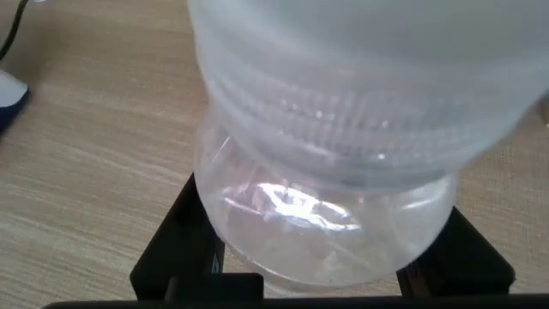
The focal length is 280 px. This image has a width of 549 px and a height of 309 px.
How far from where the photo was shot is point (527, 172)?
24.6 cm

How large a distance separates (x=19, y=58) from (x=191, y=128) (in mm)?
228

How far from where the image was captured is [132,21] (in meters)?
0.331

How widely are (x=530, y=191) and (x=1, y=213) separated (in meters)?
0.463

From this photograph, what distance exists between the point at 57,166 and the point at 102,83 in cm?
9.6

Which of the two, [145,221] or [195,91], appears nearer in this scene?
[145,221]

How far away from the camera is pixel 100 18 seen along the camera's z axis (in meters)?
0.334

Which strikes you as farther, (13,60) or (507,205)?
(13,60)

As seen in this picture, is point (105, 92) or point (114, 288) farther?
point (105, 92)

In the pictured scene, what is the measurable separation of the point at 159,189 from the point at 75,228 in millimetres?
76

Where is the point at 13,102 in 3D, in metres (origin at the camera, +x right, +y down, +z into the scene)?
(-0.251, -0.049, 0.266)

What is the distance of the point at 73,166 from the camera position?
259mm

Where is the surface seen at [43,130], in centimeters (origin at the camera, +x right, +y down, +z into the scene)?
(-23.0, -2.3, 27.6)

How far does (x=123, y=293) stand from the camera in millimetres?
210

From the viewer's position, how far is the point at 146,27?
12.84 inches

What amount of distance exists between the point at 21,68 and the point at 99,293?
0.267 metres

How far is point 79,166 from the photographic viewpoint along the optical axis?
0.851 feet

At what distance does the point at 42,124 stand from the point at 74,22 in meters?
0.139

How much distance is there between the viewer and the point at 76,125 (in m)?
0.276

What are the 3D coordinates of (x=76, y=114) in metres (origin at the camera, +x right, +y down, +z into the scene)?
(-0.201, -0.040, 0.281)

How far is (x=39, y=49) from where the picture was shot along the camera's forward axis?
1.040ft
